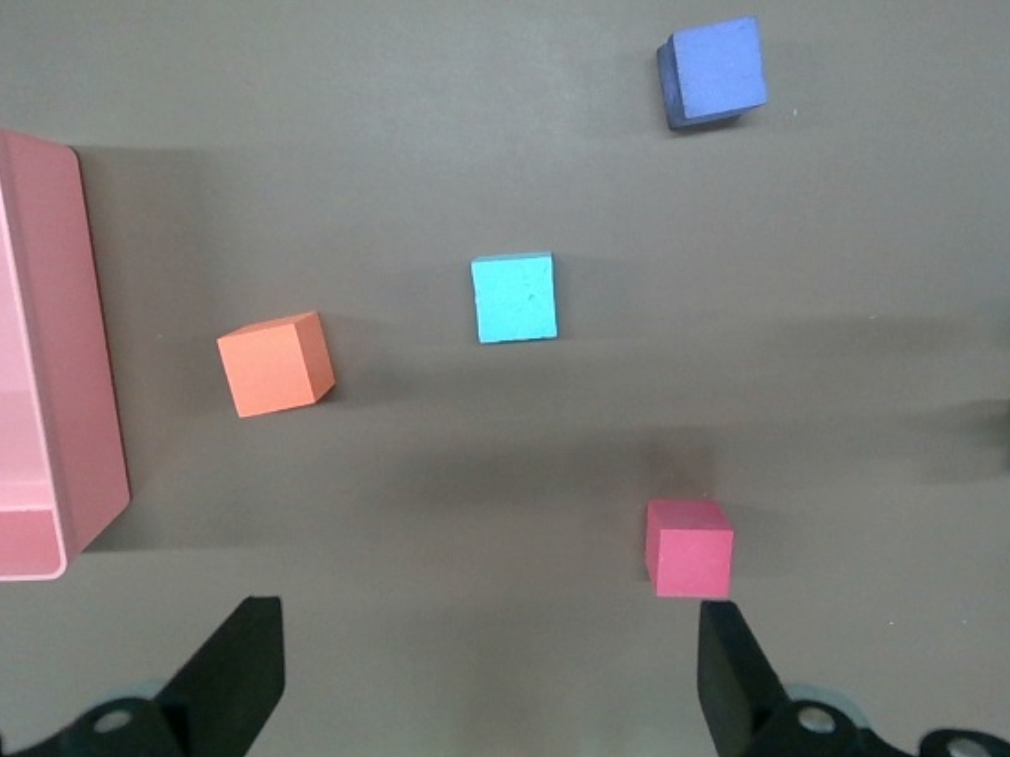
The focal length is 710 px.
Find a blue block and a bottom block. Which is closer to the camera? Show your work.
Blue block: pixel (708, 64), depth ~ 48.1 cm
Bottom block: pixel (688, 532), depth ~ 55.3 cm
Compare the depths: 48.1 < 55.3
Closer: blue block
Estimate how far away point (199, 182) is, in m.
0.55
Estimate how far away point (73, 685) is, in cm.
63.7
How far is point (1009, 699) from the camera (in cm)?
65.5
